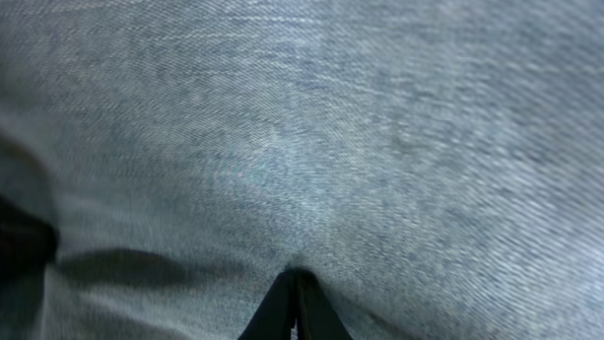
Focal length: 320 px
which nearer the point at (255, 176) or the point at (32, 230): The point at (255, 176)
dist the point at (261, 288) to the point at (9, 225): 9.5 centimetres
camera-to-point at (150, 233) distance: 11.1 centimetres
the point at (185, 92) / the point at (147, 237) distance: 5.4 centimetres
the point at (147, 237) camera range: 11.2 centimetres
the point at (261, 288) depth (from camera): 10.1 centimetres
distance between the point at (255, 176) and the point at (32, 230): 9.4 centimetres
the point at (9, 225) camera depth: 11.2 centimetres
